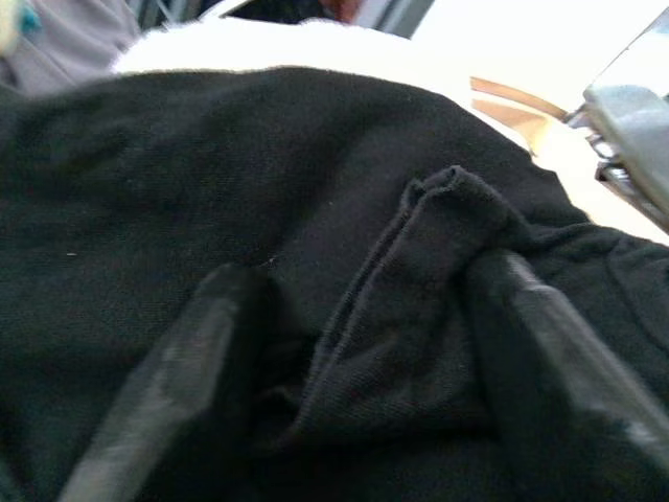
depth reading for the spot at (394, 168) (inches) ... 4
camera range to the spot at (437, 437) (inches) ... 3
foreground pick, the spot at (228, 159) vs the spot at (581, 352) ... spot at (581, 352)
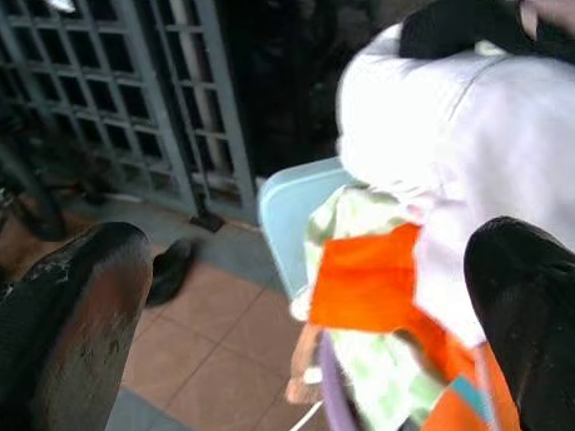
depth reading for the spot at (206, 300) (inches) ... 45
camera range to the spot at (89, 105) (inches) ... 51
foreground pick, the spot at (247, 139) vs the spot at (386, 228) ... spot at (386, 228)
